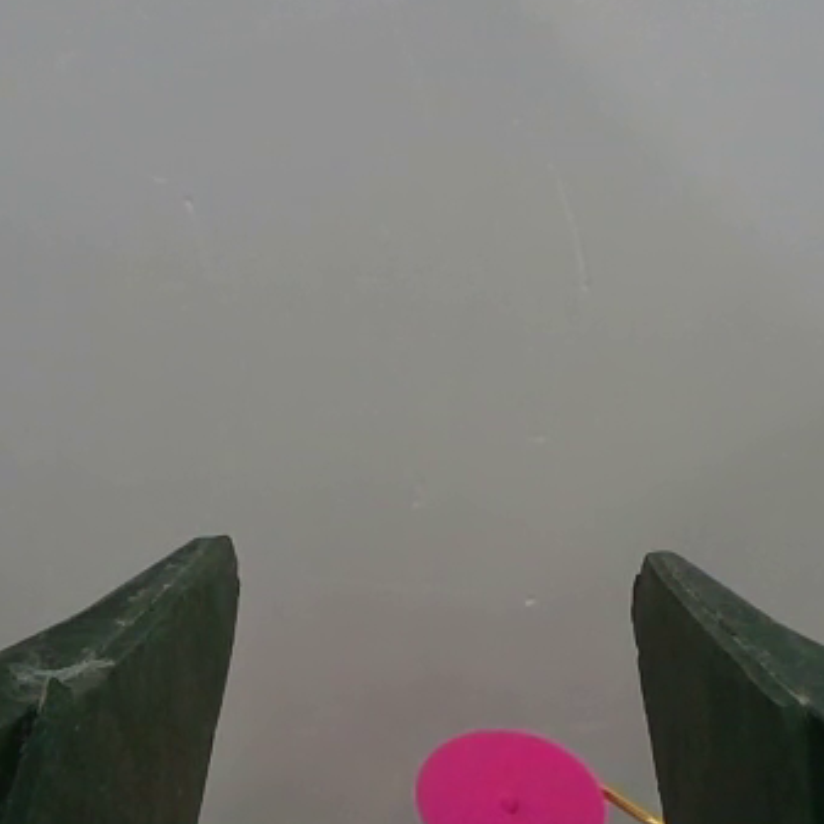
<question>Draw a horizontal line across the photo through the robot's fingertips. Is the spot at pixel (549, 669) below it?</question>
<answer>Yes.</answer>
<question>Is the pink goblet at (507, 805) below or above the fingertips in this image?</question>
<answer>The pink goblet at (507, 805) appears below the fingertips in the image.</answer>
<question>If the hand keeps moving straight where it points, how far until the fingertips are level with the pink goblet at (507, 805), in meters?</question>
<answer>Estimated 0.050 m.</answer>
